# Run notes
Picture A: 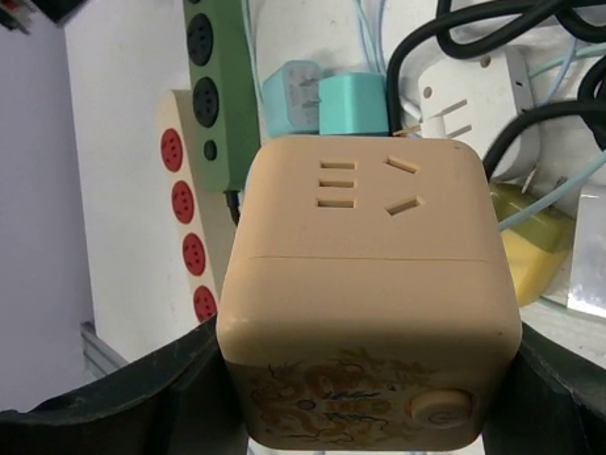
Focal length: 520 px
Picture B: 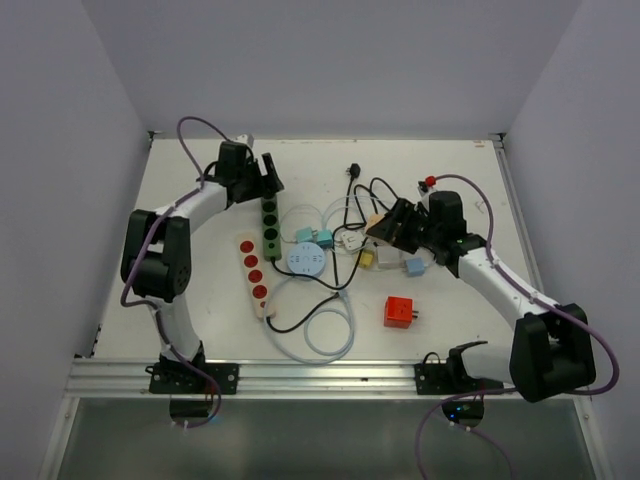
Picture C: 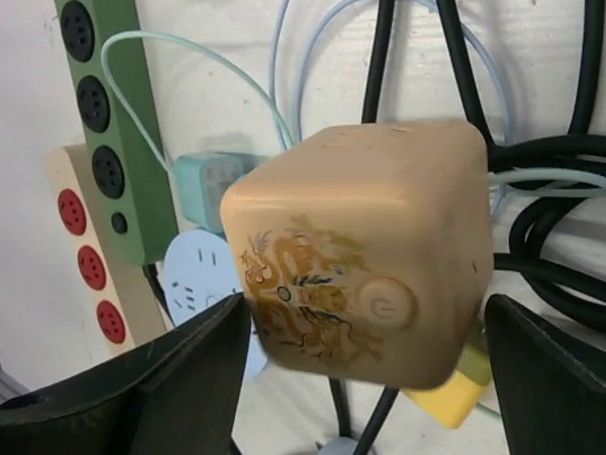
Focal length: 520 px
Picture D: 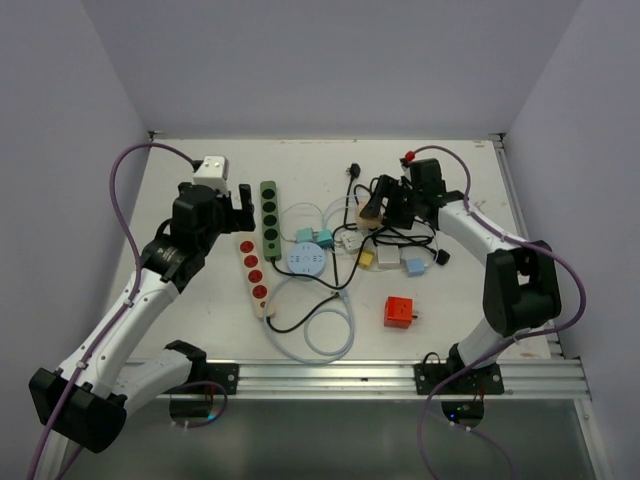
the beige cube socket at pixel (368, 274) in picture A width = 5.3 cm.
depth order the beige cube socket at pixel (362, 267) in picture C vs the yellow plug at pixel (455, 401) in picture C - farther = The yellow plug.
